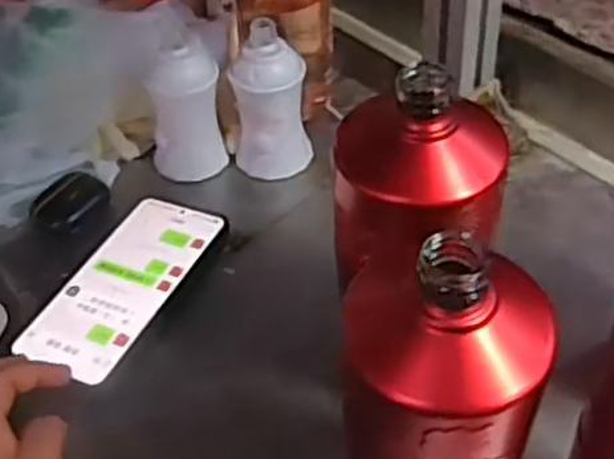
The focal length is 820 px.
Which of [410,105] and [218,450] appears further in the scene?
[218,450]

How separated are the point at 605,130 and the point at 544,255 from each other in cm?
17.4

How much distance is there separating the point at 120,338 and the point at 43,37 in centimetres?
25.1

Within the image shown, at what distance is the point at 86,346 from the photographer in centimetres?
51.9

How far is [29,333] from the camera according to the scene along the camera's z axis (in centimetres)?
52.6

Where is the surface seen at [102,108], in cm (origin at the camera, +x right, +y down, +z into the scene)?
(-16.3, -9.7, 64.7)

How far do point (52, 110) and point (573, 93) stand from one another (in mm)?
431

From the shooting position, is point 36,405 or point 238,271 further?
point 238,271

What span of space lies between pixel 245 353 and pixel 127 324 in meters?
0.079

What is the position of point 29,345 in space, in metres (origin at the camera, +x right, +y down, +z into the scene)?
(-0.177, 0.074, 0.518)

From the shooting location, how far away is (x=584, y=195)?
60.4cm

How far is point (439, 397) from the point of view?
0.318 m

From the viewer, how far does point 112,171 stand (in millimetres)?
647

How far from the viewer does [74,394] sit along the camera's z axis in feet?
1.603

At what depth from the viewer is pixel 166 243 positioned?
58.1 centimetres

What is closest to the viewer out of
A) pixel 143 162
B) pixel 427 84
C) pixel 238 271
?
pixel 427 84

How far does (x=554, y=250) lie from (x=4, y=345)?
37.5cm

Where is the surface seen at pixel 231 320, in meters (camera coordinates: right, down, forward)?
(-0.051, 0.061, 0.554)

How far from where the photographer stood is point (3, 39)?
0.633 meters

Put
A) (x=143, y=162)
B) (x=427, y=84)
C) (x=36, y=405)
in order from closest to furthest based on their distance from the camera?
1. (x=427, y=84)
2. (x=36, y=405)
3. (x=143, y=162)

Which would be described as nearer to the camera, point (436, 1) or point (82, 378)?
point (82, 378)

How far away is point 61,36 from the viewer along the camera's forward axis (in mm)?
623

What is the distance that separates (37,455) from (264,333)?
182mm
